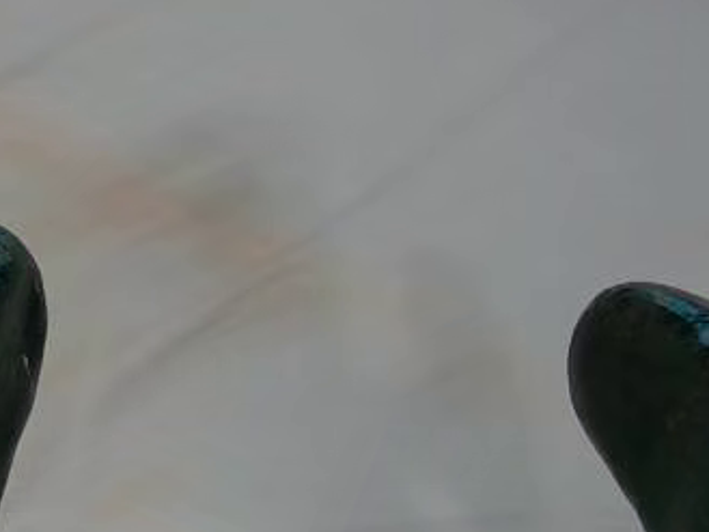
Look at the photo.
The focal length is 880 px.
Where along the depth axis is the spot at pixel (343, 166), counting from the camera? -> about 215 mm
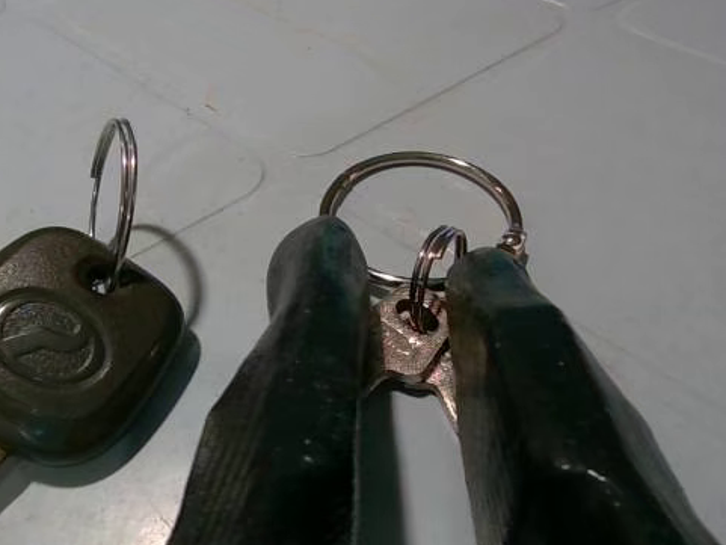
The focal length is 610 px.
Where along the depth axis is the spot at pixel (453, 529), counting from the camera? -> about 85 mm
